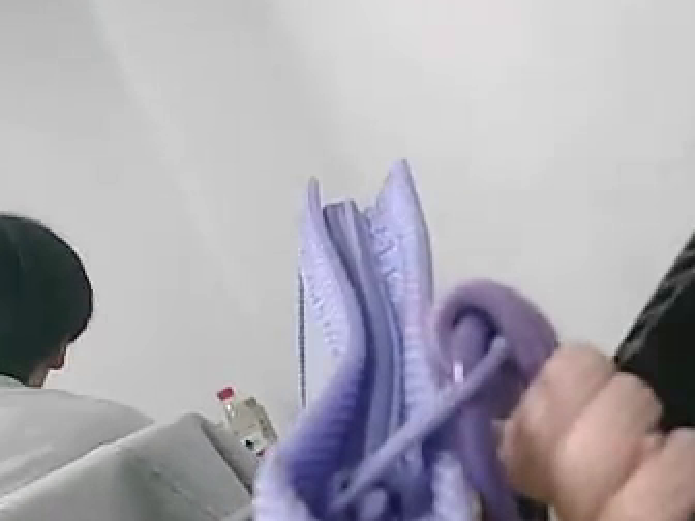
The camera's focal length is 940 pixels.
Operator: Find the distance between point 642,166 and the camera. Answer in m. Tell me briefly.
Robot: I'd estimate 1.14 m.
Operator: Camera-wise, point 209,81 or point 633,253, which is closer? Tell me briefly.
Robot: It looks like point 633,253 is nearer.
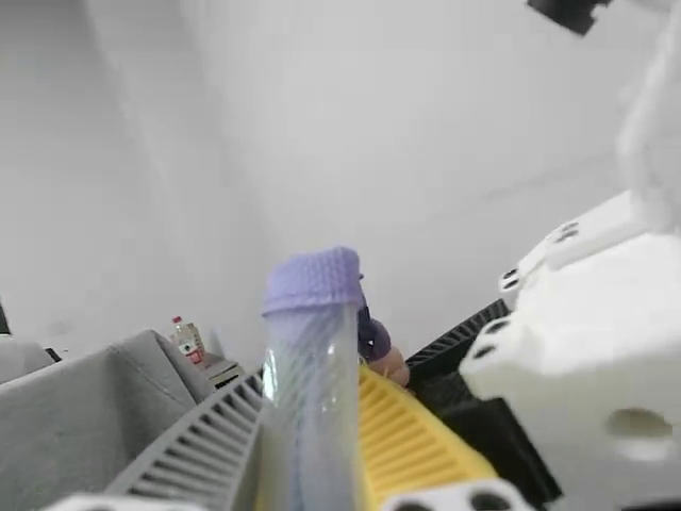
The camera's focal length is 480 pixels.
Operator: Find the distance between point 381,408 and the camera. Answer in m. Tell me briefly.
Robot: I'd estimate 0.14 m.
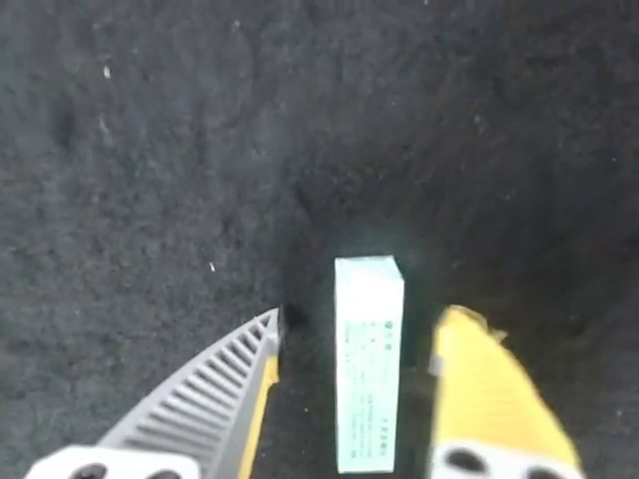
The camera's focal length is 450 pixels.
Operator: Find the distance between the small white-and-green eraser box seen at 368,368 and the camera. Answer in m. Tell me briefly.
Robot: I'd estimate 0.13 m.
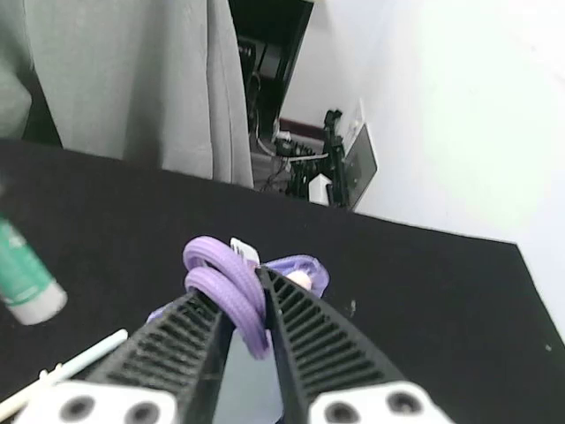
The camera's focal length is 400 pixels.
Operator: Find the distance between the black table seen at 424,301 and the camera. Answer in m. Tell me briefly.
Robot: I'd estimate 0.52 m.
